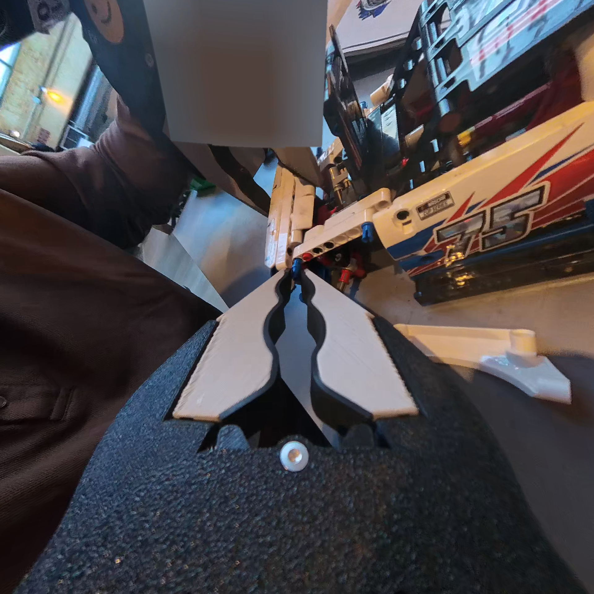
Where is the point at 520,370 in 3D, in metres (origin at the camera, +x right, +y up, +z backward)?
(0.082, -0.027, -0.092)

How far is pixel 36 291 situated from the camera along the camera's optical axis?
21.1cm

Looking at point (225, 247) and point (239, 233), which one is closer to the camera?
point (239, 233)

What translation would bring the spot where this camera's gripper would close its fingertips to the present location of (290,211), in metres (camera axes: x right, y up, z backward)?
(-0.004, 0.041, -0.008)

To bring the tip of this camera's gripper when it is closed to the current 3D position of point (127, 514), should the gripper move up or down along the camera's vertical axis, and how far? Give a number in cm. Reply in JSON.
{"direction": "down", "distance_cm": 5.2}

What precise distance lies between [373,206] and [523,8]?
2.59 inches

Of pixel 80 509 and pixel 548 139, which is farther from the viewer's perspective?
pixel 548 139

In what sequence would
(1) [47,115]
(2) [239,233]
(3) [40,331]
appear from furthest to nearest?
(1) [47,115], (2) [239,233], (3) [40,331]

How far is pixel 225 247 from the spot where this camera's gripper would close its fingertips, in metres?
0.26

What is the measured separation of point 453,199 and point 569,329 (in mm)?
64

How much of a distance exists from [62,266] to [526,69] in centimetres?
33.3

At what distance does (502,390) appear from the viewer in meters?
0.10

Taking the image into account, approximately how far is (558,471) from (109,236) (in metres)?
0.45

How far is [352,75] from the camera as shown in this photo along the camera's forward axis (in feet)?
0.87

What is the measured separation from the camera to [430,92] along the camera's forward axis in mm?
87

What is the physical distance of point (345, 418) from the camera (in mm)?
68

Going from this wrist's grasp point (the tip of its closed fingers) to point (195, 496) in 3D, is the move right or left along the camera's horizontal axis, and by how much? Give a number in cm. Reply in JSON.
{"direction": "left", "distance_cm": 1.8}

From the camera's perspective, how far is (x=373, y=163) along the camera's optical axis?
0.12 metres

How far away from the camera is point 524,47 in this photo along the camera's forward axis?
0.07 metres

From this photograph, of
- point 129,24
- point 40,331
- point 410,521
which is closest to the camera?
point 410,521

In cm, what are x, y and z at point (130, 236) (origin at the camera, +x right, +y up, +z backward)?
(-24.3, 8.8, -36.3)

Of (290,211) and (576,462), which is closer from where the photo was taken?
(576,462)

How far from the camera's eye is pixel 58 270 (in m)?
0.23

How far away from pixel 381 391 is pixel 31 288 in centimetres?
28.5

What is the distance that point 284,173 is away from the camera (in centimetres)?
17.8

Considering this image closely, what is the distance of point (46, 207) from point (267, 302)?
343mm

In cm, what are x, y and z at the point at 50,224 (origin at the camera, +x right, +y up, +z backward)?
(-25.0, 7.4, -25.4)
